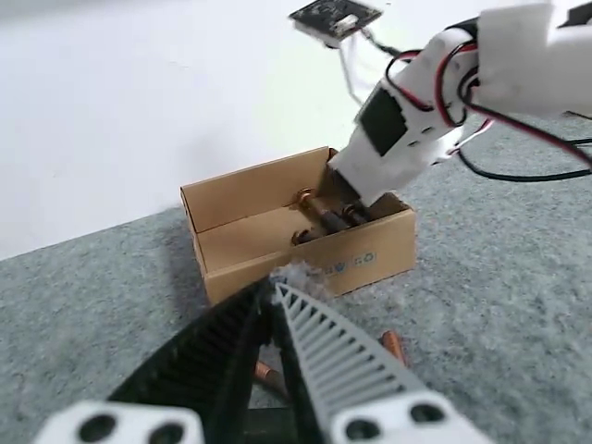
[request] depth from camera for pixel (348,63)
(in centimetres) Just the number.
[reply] 46.9
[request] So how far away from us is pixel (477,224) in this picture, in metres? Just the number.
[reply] 0.352
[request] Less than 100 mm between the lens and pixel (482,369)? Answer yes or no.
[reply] No
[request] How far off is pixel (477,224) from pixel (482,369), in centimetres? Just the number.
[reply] 15.0
